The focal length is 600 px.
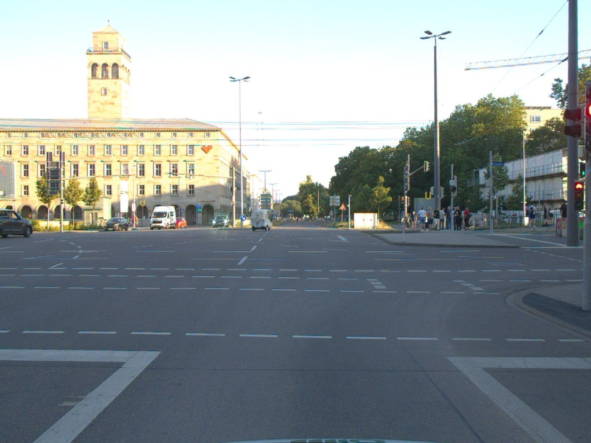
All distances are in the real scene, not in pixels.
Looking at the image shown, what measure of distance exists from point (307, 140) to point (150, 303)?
2677 centimetres

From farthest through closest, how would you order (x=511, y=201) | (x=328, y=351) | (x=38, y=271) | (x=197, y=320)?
(x=511, y=201) > (x=38, y=271) > (x=197, y=320) > (x=328, y=351)

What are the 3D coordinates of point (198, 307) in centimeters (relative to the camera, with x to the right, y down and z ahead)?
(-159, 135, 985)

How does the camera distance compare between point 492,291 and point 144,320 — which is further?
point 492,291

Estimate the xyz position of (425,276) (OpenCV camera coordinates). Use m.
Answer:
(3.30, 1.33, 15.10)

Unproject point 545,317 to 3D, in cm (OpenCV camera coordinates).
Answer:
(397, 145, 942)

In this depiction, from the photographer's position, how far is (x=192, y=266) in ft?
56.5

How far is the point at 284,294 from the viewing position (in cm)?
1158

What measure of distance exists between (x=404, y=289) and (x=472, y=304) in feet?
6.39

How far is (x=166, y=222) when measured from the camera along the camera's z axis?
70.2 metres

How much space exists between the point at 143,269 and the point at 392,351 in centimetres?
1057

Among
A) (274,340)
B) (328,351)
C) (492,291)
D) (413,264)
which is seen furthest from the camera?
(413,264)

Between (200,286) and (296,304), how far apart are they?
291 cm

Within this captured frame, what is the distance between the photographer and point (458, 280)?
14196 mm

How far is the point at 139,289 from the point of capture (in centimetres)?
1218

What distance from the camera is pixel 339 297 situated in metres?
11.4

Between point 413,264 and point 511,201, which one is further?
point 511,201

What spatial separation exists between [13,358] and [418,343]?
15.2 feet

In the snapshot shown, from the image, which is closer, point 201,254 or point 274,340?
point 274,340

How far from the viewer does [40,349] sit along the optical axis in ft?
22.4

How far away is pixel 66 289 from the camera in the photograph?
1210 cm

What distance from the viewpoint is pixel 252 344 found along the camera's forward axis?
734 centimetres

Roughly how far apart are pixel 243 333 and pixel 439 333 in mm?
2639
